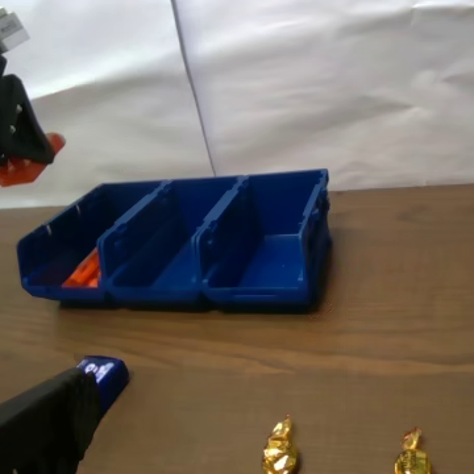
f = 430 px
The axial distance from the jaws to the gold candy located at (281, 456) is 97 millimeters.
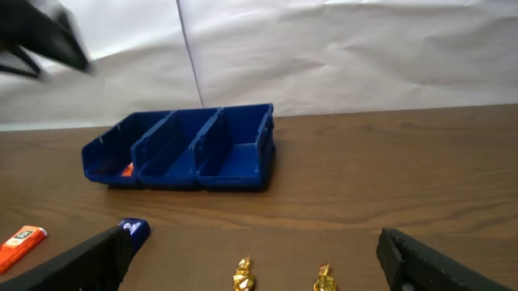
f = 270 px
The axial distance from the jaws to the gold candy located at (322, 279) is 91 millimeters.
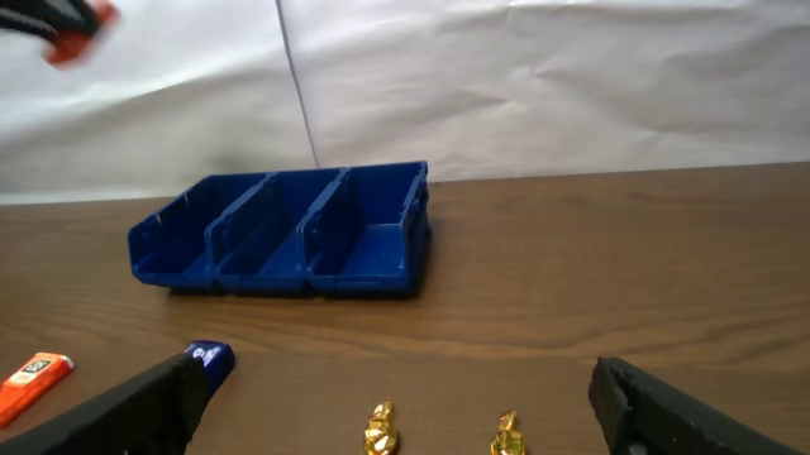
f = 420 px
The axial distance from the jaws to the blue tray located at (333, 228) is 313 millimeters.
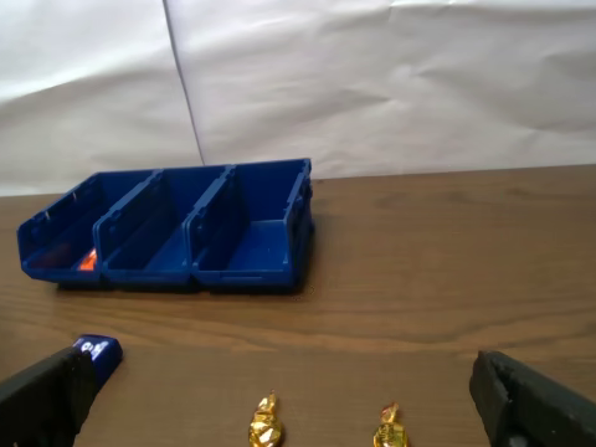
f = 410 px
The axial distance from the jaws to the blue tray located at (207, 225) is 292 millimeters.
